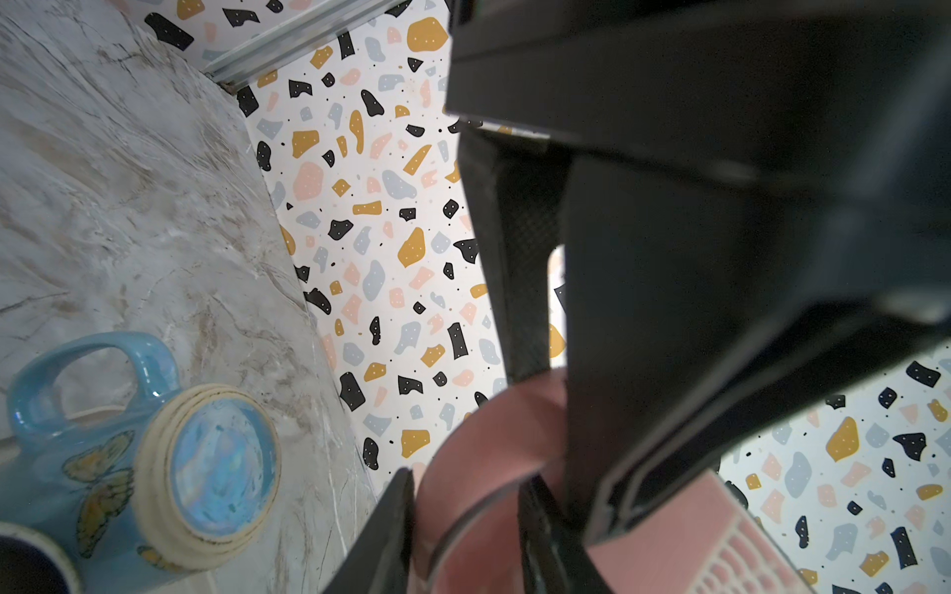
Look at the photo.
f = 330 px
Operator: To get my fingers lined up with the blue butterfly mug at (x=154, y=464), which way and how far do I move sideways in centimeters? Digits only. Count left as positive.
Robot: 13.4
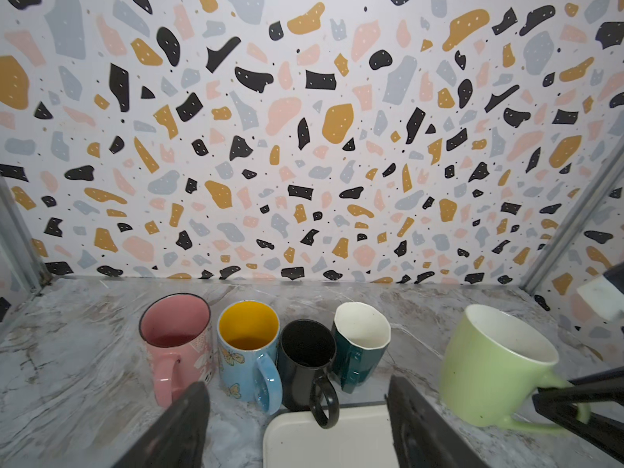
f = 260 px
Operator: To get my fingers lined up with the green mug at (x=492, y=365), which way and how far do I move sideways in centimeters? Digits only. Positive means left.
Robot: -18.7
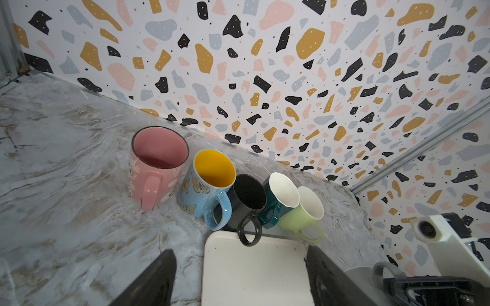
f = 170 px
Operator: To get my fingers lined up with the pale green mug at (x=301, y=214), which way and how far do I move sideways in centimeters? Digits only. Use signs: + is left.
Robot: -14.1
